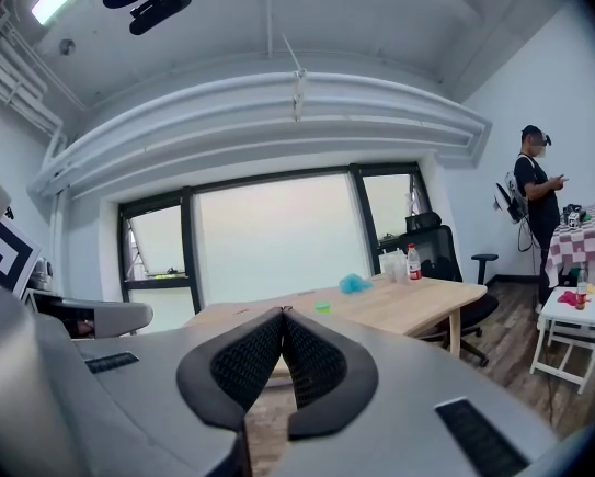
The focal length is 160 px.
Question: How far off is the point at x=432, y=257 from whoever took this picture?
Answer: 1.206 m.

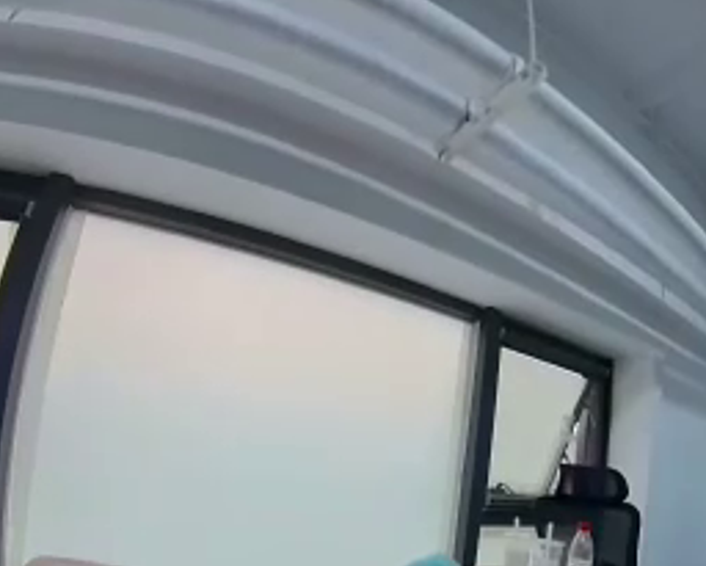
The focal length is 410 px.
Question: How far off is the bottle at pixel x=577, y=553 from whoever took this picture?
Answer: 0.759 m.

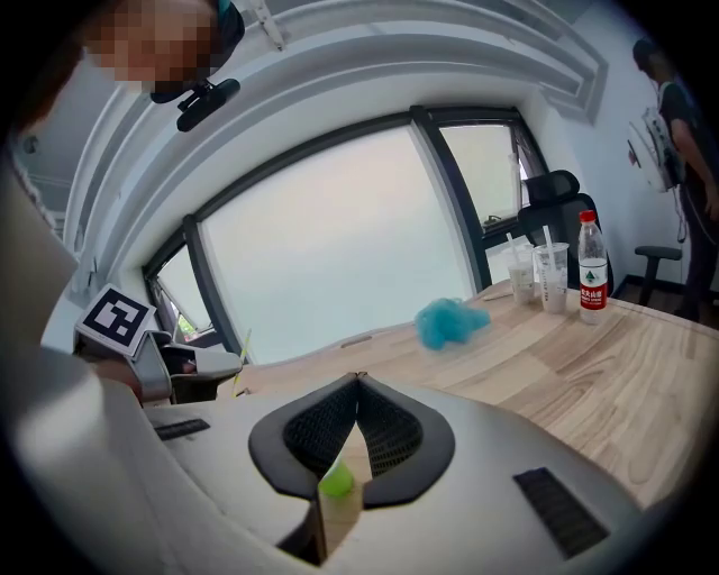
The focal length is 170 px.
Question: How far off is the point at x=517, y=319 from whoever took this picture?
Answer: 0.333 m.

